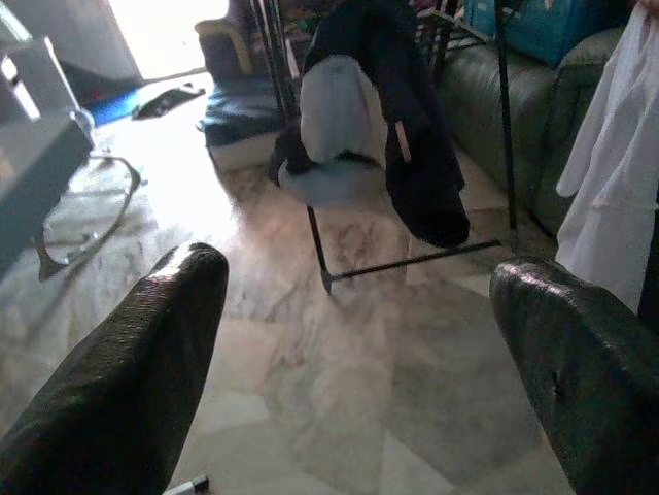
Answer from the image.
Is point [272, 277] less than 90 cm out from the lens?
nope
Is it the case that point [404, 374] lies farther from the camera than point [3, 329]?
nope
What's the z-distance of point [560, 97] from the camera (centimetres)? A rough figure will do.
roughly 95 cm
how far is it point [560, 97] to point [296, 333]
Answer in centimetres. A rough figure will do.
roughly 84 cm
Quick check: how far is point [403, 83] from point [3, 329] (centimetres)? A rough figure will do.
roughly 137 cm
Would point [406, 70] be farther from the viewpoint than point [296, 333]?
nope
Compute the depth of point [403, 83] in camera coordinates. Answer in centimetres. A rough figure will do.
roughly 44 cm
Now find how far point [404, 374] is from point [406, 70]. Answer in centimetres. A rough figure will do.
roughly 69 cm
